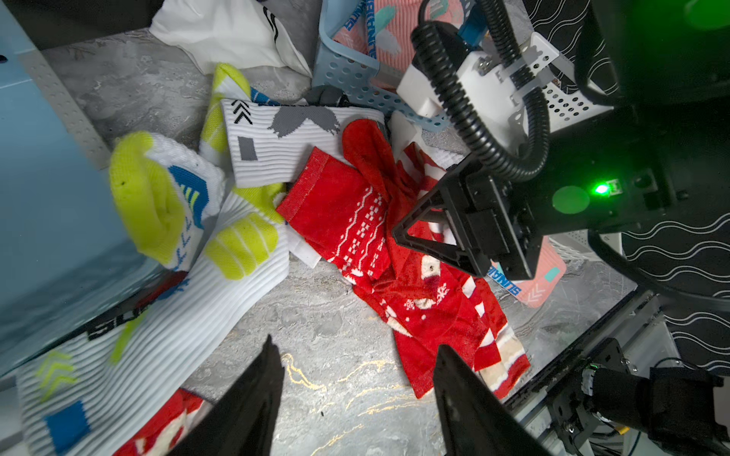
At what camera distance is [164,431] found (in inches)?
6.85

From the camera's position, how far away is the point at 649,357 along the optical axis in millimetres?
467

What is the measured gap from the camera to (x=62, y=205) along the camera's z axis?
0.675 feet

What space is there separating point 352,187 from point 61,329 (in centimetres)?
23.8

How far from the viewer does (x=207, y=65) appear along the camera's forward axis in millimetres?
274

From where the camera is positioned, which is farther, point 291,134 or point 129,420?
point 291,134

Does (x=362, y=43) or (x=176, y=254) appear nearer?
(x=176, y=254)

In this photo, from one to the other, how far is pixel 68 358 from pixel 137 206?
12.1cm

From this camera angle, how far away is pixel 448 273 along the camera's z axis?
303 millimetres

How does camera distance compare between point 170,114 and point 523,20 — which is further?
point 523,20

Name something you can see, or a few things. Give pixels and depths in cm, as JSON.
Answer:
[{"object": "marbled worktop", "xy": [316, 315], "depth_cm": 26.5}]

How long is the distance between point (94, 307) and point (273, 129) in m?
0.19

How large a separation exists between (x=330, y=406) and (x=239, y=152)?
0.24 meters

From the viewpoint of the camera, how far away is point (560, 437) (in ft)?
1.14

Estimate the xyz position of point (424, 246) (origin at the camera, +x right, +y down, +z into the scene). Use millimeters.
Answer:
(57, 25, 223)

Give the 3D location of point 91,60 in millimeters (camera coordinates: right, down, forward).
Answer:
(-249, -135, 236)

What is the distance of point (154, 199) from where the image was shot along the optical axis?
149mm

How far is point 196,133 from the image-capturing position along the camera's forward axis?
0.852 feet
